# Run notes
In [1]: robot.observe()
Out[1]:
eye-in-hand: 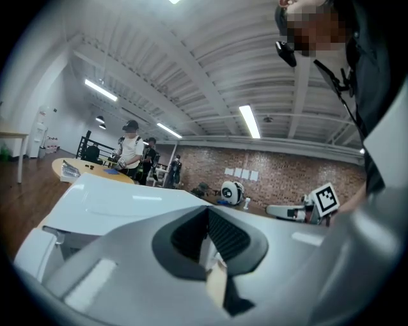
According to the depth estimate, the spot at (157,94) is 2.17 meters from the camera.
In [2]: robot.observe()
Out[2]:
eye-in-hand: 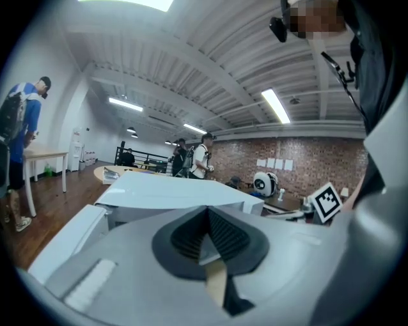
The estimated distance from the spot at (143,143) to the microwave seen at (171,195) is 5.12 meters.
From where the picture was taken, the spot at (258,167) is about 2.91 meters away.
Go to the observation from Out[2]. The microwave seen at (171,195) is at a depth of 0.22 meters.
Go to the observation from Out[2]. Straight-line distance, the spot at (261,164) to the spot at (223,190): 3.04 meters.
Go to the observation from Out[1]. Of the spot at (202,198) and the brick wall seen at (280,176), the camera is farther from the brick wall seen at (280,176).
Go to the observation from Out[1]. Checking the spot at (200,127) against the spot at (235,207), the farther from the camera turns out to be the spot at (200,127).
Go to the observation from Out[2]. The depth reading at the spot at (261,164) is 2.82 meters.
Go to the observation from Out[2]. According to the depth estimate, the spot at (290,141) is 2.17 meters from the camera.
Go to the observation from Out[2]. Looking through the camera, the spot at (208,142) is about 1.64 meters away.
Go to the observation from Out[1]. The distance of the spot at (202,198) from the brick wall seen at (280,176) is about 2.44 meters.
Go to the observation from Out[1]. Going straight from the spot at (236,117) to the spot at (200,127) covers 1.65 meters.
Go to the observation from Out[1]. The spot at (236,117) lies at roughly 2.52 meters from the camera.
